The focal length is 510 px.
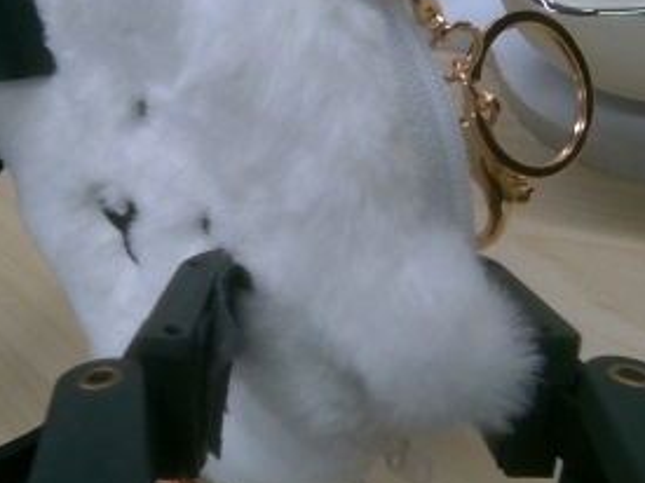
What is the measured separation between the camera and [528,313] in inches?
3.05

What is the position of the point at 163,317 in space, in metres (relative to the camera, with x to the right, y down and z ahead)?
(-0.023, 0.011, 0.072)

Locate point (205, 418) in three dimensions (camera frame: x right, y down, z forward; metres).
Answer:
(-0.017, 0.026, 0.073)

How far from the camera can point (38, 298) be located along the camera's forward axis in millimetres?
297

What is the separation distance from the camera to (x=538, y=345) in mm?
72

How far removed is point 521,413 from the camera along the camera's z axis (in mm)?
74

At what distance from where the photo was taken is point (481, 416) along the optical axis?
75 millimetres

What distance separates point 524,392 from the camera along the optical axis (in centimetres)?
7.3

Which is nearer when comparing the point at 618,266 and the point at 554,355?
the point at 554,355

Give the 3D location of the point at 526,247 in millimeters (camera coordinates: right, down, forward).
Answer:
(71, 2, 182)

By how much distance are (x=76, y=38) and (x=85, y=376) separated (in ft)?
0.27

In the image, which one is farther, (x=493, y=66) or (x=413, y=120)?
(x=493, y=66)

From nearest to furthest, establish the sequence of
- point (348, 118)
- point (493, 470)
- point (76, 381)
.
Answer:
point (76, 381), point (348, 118), point (493, 470)

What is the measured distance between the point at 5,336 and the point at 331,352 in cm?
28.4

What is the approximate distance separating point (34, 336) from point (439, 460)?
236 millimetres

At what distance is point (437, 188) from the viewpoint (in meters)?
0.08

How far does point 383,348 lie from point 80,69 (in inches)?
3.63

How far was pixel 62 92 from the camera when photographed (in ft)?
0.39

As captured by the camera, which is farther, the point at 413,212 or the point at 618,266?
the point at 618,266

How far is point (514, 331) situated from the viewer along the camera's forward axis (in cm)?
7.4

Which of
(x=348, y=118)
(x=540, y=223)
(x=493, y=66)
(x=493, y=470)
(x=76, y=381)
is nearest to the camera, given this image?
(x=76, y=381)

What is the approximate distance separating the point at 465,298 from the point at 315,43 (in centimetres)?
5.1
